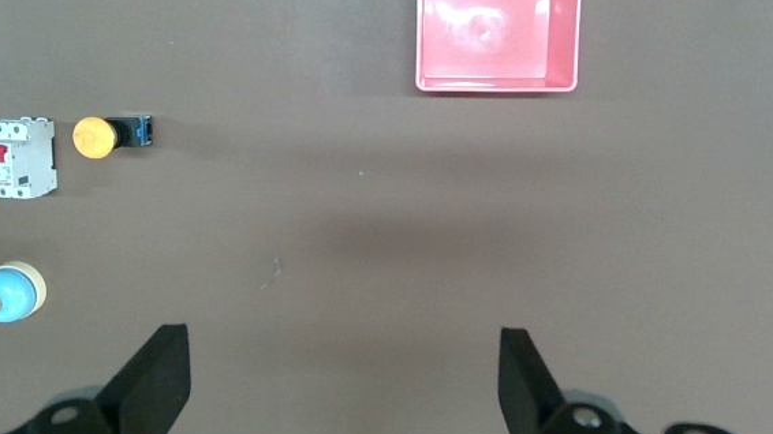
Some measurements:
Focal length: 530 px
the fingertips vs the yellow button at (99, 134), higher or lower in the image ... lower
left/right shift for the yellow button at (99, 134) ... 24.8 centimeters left
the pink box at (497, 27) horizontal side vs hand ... right
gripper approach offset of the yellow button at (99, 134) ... 32.7 centimeters
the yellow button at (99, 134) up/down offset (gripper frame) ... 3.6 centimeters up
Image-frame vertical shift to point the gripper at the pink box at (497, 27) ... up
